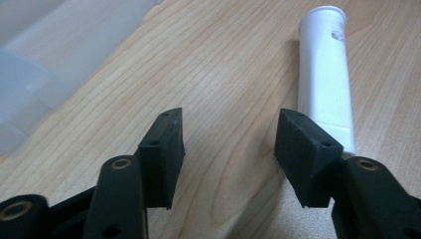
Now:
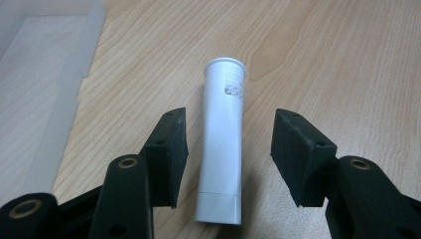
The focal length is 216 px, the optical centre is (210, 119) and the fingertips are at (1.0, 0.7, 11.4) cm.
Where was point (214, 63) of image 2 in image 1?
[315, 12]
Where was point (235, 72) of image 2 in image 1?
[338, 20]
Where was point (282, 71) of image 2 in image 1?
[371, 31]
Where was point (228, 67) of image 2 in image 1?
[331, 14]
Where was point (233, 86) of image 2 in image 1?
[339, 32]
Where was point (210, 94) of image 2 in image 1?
[314, 38]
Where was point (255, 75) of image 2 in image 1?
[346, 30]
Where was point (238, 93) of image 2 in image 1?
[343, 40]
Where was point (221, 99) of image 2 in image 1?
[329, 42]
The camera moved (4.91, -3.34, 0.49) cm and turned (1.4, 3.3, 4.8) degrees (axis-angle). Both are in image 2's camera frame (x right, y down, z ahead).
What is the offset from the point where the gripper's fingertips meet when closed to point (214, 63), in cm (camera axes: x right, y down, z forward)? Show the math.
Same point in image 1: (315, 12)
Lens distortion: small
Without the rotation = (315, 12) rotated by (-1.4, -3.3, -4.8) degrees = (290, 13)
Shift in x = 290 - 214 = 76 px
Pixels from centre = 290 - 210 = 80 px
Depth = (focal length × move right - pixels from centre × move ahead) / shift = (216 × 4.91 - 80 × 0.49) / 76 = (1060.56 - 39.2) / 76 = 1021.36 / 76 = 13.4 cm
Right of the camera = (x - centre x) × depth / focal length = (214 - 210) × 13.4 / 216 = 0.2 cm
Down from the camera = (y - centre y) × depth / focal length = (63 - 119) × 13.4 / 216 = -3.5 cm
Offset = (right, down, depth) - fingertips = (0.2, -3.5, 13.4) - (1.0, 0.7, 11.4) = (-0.8, -4.2, 2.0) cm
Between the fingers? no
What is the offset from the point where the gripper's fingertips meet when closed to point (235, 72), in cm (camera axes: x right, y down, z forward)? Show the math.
Same point in image 1: (338, 20)
Lens distortion: small
Without the rotation = (338, 20) rotated by (-1.4, -3.3, -4.8) degrees = (312, 20)
Shift in x = 312 - 235 = 77 px
Pixels from centre = 312 - 210 = 102 px
Depth = (focal length × move right - pixels from centre × move ahead) / shift = (216 × 4.91 - 102 × 0.49) / 77 = (1060.56 - 49.98) / 77 = 1010.58 / 77 = 13.1 cm
Right of the camera = (x - centre x) × depth / focal length = (235 - 210) × 13.1 / 216 = 1.5 cm
Down from the camera = (y - centre y) × depth / focal length = (72 - 119) × 13.1 / 216 = -2.9 cm
Offset = (right, down, depth) - fingertips = (1.5, -2.9, 13.1) - (1.0, 0.7, 11.4) = (0.5, -3.6, 1.7) cm
Between the fingers? no
